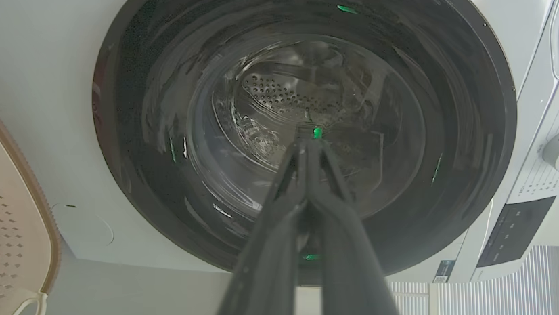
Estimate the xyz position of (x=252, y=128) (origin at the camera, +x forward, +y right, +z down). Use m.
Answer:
(0.489, -0.039, -0.043)

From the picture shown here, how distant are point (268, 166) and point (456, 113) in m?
0.284

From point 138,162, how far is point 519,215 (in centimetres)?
57.8

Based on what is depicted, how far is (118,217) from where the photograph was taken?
0.586m

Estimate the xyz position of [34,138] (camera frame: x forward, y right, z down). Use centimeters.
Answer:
(51.1, -35.6, -2.8)

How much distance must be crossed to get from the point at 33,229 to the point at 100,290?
1.175ft

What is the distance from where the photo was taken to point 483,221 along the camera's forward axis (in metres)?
0.507

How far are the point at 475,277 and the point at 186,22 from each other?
2.100 feet

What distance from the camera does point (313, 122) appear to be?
0.467m

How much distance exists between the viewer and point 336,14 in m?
0.312

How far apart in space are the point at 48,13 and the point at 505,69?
1.681ft

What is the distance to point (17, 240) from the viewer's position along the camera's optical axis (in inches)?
19.26

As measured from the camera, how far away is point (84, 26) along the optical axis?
1.278ft

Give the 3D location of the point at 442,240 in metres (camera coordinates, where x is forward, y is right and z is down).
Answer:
(0.466, 0.236, 0.121)

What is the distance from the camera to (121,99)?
403 mm

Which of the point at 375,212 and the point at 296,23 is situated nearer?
the point at 296,23

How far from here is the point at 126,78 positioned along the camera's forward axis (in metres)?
0.386

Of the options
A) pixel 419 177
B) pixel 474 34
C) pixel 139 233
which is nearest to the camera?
pixel 474 34

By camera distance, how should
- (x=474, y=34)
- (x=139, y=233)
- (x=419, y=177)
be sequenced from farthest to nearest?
1. (x=139, y=233)
2. (x=419, y=177)
3. (x=474, y=34)

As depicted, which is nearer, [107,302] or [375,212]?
[375,212]

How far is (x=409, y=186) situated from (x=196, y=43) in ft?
1.065

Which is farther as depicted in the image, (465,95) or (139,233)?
(139,233)

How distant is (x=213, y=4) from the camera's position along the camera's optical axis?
319 mm
